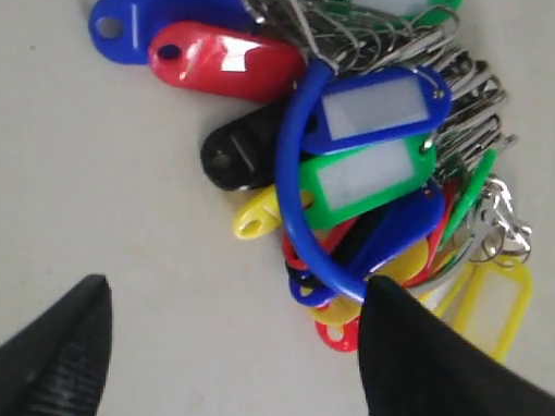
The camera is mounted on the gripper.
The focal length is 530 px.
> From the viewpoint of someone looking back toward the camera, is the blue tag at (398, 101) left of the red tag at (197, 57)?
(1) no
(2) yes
(2) yes
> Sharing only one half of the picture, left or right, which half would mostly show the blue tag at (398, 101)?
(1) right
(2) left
(1) right
